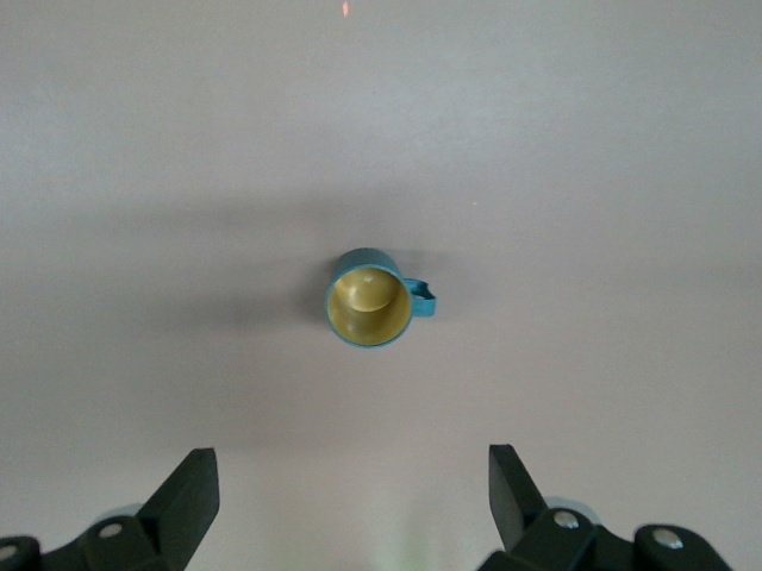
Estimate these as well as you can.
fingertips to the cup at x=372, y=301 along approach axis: 13.8in
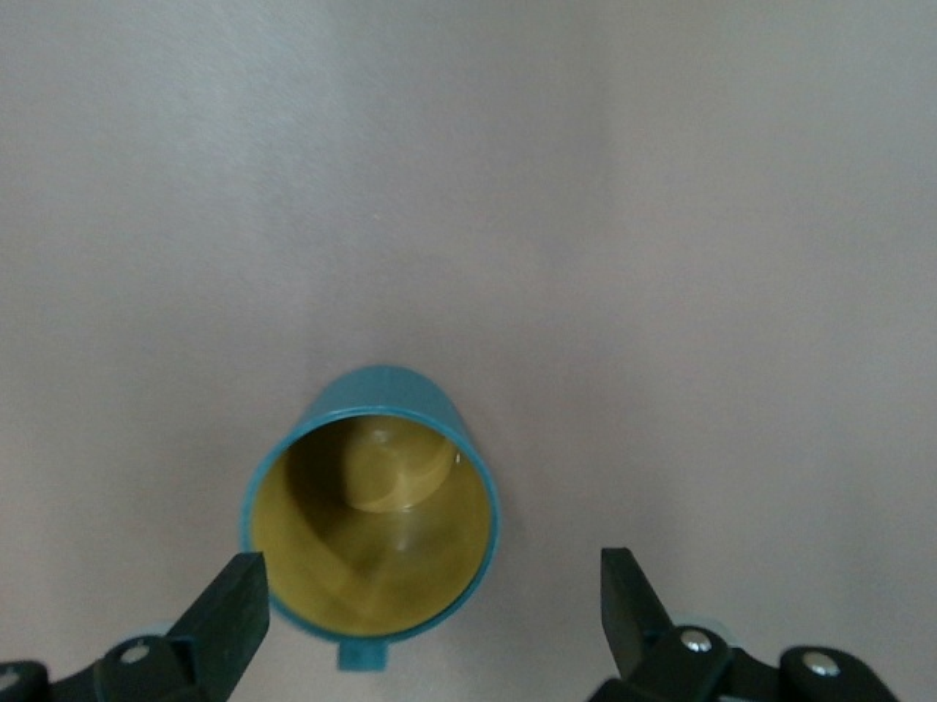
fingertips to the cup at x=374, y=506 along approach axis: 3.7in
